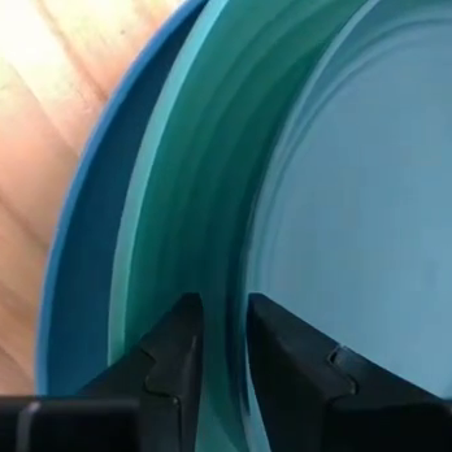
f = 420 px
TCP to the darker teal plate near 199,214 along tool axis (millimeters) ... 12
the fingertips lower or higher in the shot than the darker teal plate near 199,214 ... lower
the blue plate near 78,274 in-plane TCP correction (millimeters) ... left: 38; up: 11
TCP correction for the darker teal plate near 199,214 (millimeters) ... left: 8; up: 21
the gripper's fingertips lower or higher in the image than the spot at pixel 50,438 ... higher
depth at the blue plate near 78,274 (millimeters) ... 102
